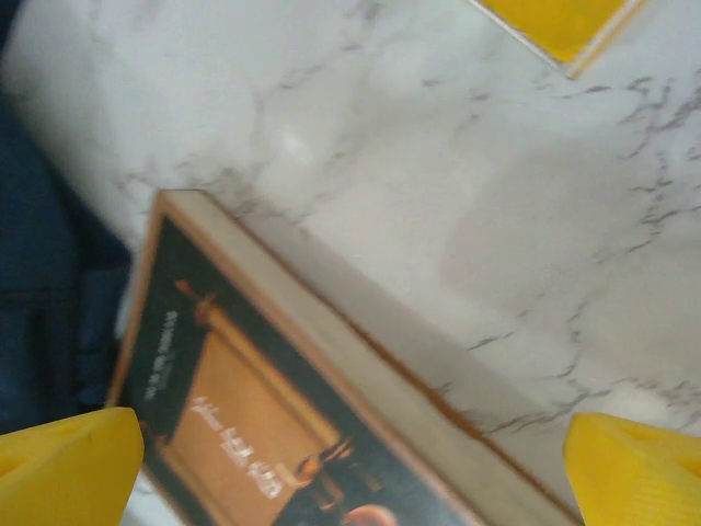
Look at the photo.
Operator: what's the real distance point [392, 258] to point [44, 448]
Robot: 9.6 centimeters.
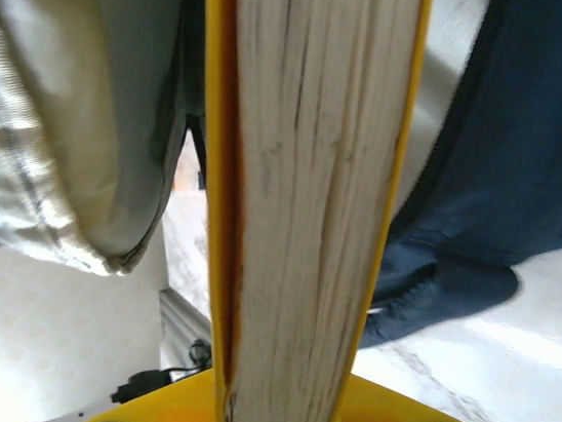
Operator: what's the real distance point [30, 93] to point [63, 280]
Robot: 68.0 centimeters.
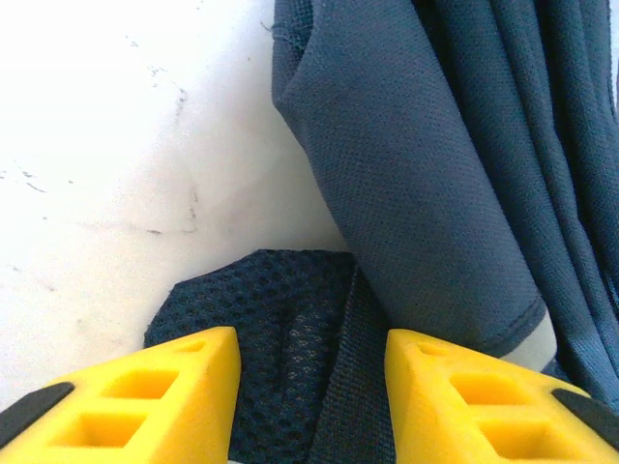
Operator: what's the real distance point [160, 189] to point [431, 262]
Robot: 6.7 centimeters.
